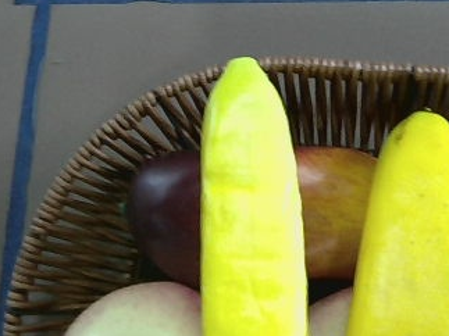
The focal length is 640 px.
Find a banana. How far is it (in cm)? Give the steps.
Position in the image: (253, 286)
Edge pixels: (202, 239), (302, 237)
Span in pixels = √((302 - 202)² + (239 - 237)²) = 100 px
True span ≈ 3.2 cm
Distance from the camera = focal length × true span / span in pixels = 640 × 3.2 / 100 = 20.5 cm
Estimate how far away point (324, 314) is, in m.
0.229
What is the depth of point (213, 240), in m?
0.207
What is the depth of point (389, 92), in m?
0.270
